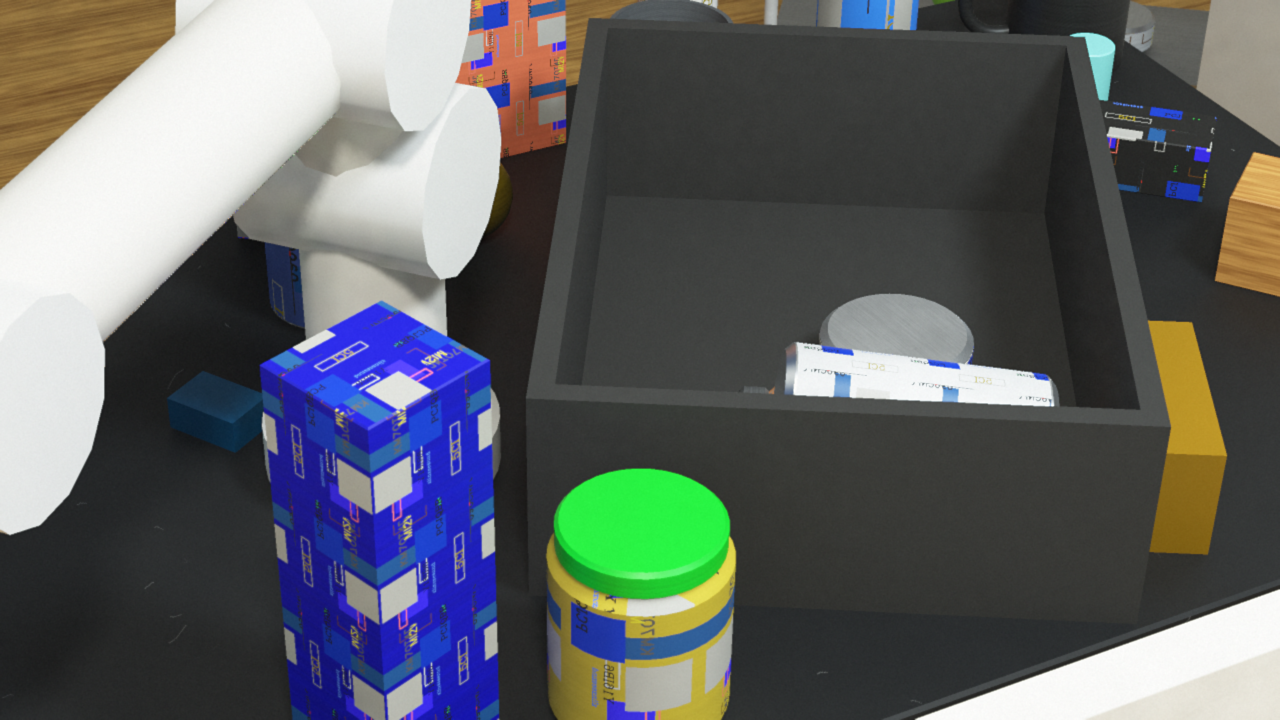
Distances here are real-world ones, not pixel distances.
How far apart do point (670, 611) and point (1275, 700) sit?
1.257ft

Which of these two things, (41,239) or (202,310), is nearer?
(41,239)

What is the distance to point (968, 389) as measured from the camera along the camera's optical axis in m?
1.139

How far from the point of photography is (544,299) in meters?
1.175

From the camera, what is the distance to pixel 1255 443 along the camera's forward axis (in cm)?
128.7

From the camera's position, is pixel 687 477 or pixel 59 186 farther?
pixel 687 477

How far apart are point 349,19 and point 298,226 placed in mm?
144

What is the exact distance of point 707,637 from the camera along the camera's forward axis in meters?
1.049

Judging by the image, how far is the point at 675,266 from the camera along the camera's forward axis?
1.422 meters

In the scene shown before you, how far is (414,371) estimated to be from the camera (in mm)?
955

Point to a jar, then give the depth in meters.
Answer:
(640,600), 1.028 meters

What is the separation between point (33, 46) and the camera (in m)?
3.323

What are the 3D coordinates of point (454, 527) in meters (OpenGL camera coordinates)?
(-0.078, -0.070, -0.992)

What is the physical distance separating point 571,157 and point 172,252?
36.1 centimetres

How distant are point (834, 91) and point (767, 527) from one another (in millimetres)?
390

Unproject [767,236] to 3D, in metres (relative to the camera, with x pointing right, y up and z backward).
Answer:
(0.078, 0.076, -1.452)

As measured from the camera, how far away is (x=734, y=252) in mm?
1436

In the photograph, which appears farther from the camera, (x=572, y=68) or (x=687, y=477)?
(x=572, y=68)
